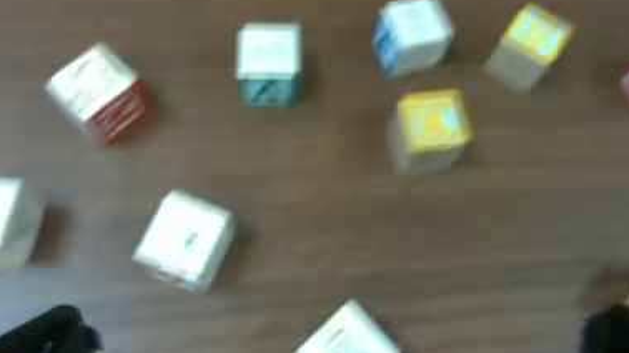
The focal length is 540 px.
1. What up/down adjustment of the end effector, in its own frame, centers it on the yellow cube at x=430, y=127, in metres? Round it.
Go 0.04 m down.
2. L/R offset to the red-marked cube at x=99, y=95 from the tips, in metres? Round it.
Close to 0.12 m to the left.
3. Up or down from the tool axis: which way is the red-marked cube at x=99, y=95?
It's down in the gripper's frame.
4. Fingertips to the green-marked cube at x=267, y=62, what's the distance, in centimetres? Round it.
20 cm, roughly.
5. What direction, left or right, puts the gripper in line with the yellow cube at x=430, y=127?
Hmm, right.
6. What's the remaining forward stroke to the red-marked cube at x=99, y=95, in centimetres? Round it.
Estimated 17 cm.
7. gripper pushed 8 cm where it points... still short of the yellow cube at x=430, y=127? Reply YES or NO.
YES.
